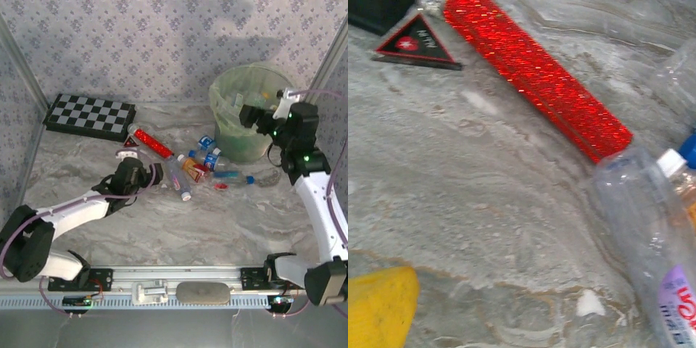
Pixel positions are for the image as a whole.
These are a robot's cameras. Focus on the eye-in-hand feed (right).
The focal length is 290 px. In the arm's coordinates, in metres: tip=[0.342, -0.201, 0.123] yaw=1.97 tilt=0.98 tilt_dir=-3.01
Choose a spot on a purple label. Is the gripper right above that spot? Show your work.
Purple label: at (683, 311)
Where the gripper would land: (498, 300)
Offset right in the image ≈ 0.104 m
Offset up in the image ≈ -0.007 m
Image right, in the arm's axes = (cos(yaw), sin(yaw)) = (cos(1.97), sin(1.97)) = (-0.389, 0.921)
Image up, in the arm's axes = (-sin(yaw), cos(yaw)) = (-0.921, -0.389)
Move = offset right · image right + offset up · image up = 0.104 · (-0.389, 0.921) + (-0.007) · (-0.921, -0.389) = (-0.034, 0.099) m
Goal = tip + move = (0.342, -0.201) + (-0.034, 0.099) = (0.308, -0.102) m
Length of the move = √((-0.034)² + 0.099²) = 0.105 m
Lined up (within 0.02 m)? 0.105 ≥ 0.02, so no
